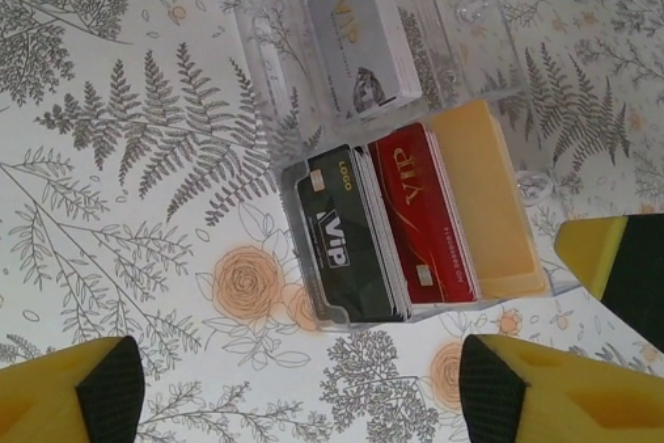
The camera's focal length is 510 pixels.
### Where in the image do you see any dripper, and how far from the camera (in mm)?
I can't find the dripper in this picture.

